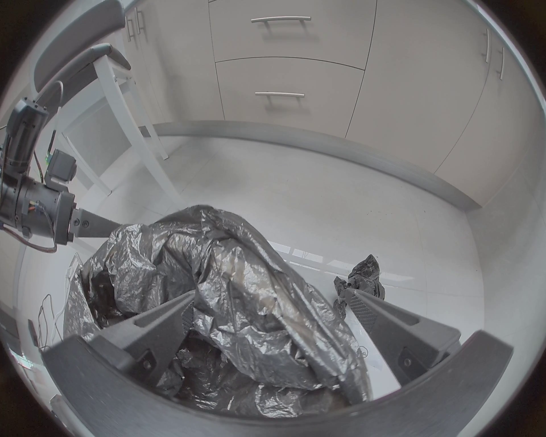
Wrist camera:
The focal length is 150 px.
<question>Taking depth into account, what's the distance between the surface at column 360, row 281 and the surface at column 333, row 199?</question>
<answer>My estimate is 27.1 centimetres.</answer>
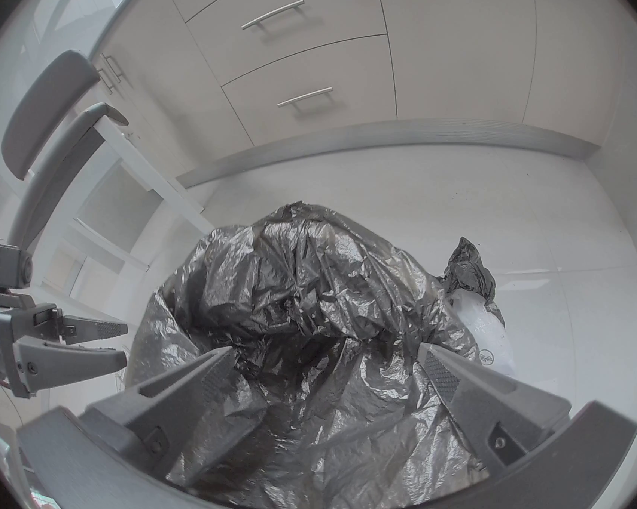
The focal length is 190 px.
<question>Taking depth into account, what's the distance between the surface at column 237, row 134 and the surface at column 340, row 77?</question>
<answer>My estimate is 37.2 centimetres.</answer>
